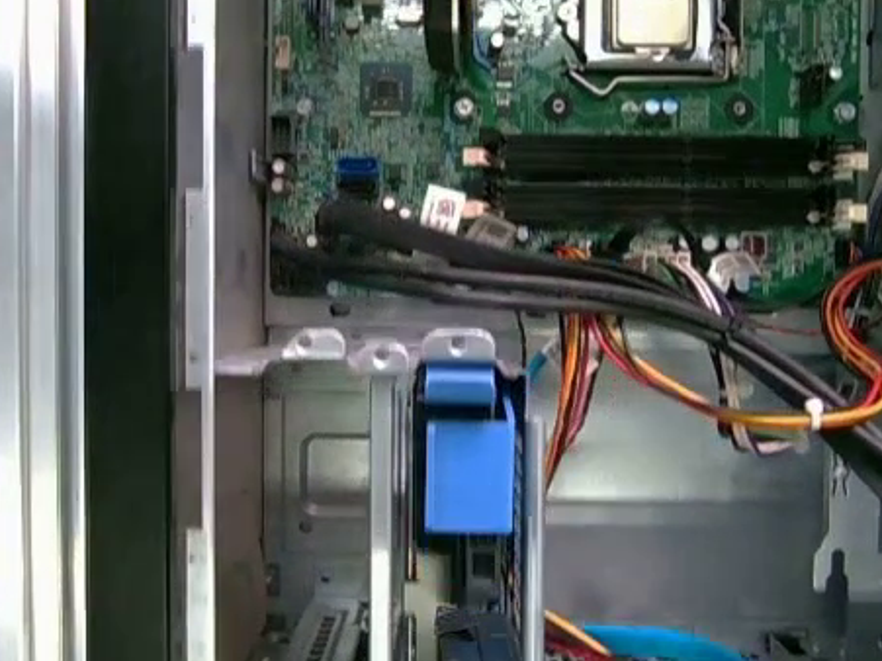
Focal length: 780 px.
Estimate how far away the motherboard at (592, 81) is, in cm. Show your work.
True span ≈ 24.6 cm
Opposite edges: (268, 81), (859, 81)
Span in the image = 859 − 268 = 591 px
Distance from the camera = focal length × true span ÷ span in the image = 780 × 24.6 ÷ 591 = 32.5 cm
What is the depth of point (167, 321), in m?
0.168
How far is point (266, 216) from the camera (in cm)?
32.5
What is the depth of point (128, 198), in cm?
16.7
